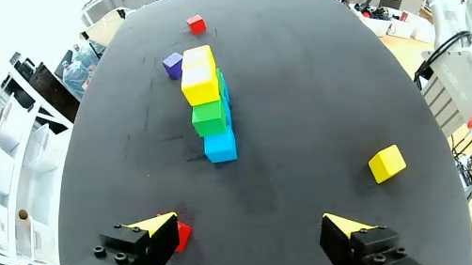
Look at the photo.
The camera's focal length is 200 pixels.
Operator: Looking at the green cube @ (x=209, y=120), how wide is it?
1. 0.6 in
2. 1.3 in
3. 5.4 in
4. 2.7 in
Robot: 2
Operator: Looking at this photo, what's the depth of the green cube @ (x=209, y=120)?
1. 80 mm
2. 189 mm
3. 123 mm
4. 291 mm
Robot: 2
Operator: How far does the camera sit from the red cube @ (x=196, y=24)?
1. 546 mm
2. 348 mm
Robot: 2
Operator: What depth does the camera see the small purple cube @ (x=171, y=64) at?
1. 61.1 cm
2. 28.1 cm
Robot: 2
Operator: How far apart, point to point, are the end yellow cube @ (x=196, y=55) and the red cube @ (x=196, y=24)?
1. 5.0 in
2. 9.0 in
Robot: 2
